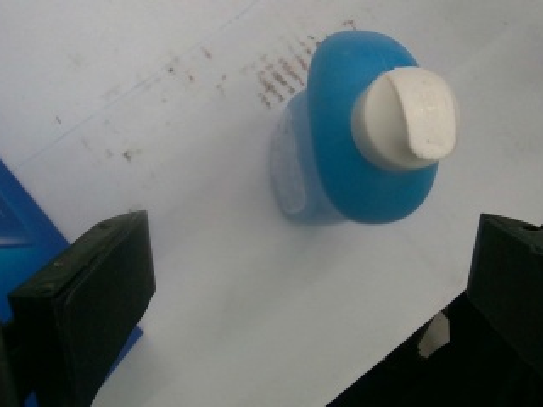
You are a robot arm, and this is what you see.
**Question:** the white cap at <404, 122>, width
(Unit: centimetres) Just the number.
**Answer:** 3.2

**Question:** need distance the bottle at <363, 139> to the white cap at <404, 122>
(Unit: centimetres) Just the number.
**Answer:** 1.5

